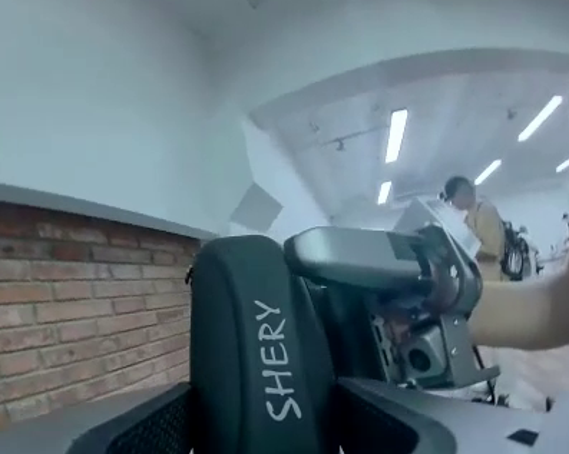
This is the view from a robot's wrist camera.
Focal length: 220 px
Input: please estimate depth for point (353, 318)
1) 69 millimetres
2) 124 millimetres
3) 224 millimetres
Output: 2)
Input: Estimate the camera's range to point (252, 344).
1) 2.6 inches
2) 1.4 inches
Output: 1)
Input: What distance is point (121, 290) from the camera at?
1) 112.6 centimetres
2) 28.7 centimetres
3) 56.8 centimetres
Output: 3)
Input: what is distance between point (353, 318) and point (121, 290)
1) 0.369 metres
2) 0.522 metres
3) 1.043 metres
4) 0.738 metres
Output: 4)
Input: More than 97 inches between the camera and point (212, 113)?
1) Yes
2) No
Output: 2)
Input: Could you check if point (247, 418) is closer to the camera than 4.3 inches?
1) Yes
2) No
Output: 1)
